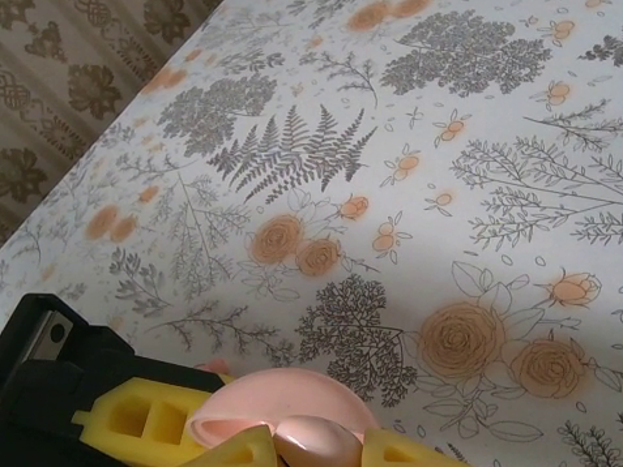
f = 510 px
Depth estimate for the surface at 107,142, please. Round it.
Around 58 cm.
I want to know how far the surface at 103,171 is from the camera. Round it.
It's roughly 54 cm from the lens.
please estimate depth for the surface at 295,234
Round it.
Looks like 34 cm.
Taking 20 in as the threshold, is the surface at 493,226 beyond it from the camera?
No
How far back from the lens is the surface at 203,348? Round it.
The depth is 32 cm.
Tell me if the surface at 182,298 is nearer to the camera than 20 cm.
No
